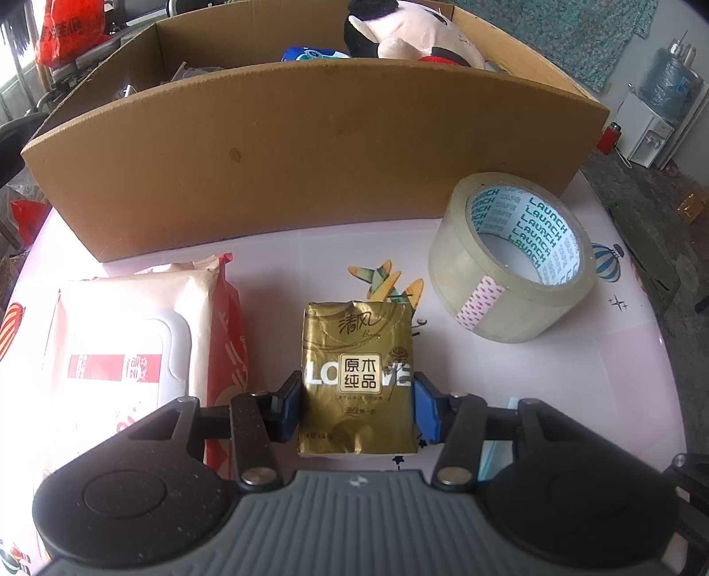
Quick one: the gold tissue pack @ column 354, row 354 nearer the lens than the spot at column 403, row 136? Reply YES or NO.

YES

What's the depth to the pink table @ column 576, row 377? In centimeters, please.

18.7 cm

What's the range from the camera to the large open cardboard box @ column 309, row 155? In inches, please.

6.8 in

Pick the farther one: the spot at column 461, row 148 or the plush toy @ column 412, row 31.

the plush toy @ column 412, row 31

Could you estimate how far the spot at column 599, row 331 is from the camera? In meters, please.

0.204 m

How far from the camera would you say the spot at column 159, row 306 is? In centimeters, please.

13.4 cm

